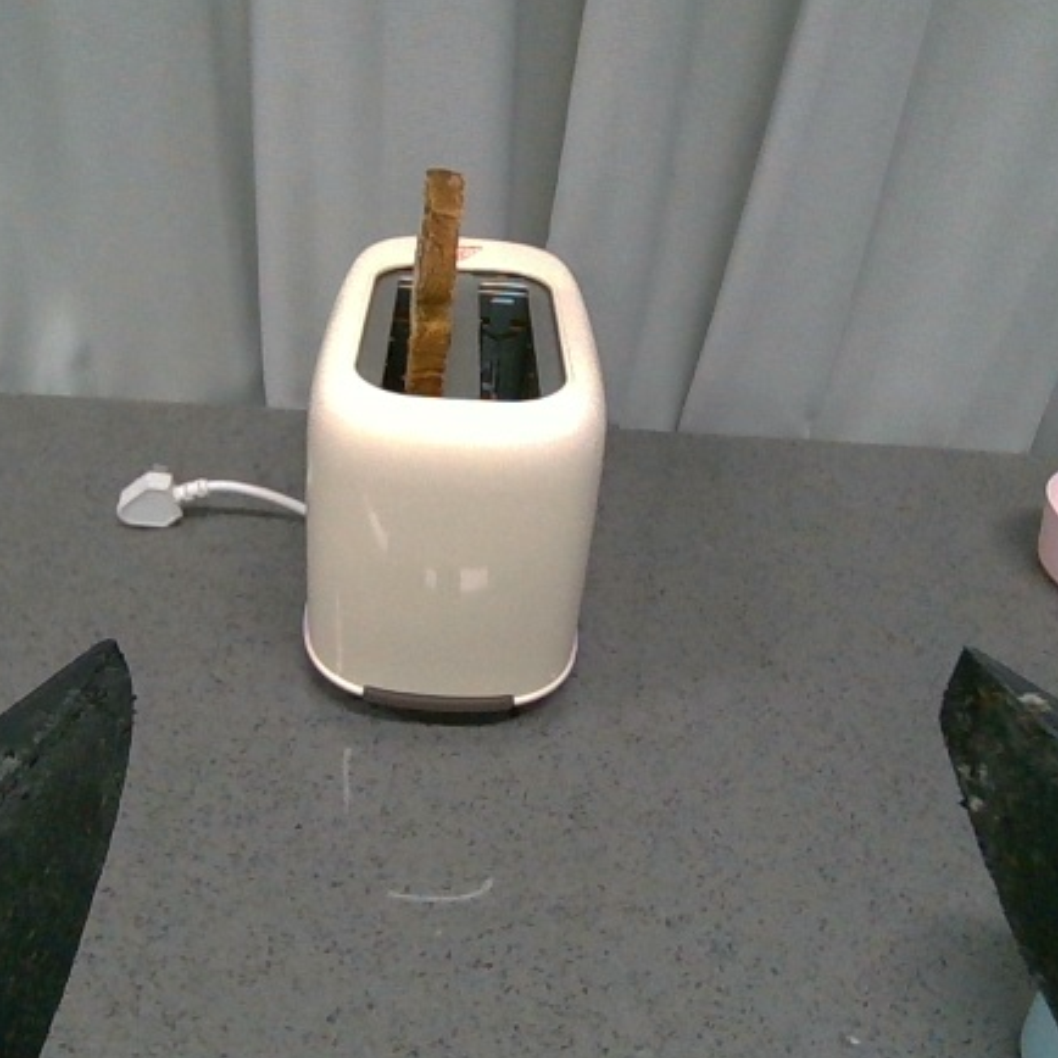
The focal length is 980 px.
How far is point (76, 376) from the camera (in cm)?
71.6
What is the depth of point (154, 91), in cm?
59.2
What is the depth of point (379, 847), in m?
0.404
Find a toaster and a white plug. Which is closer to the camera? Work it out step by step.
Toaster: pixel (457, 488), depth ≈ 38.9 cm
White plug: pixel (154, 498), depth ≈ 57.5 cm
Depths: 38.9 < 57.5
Answer: toaster
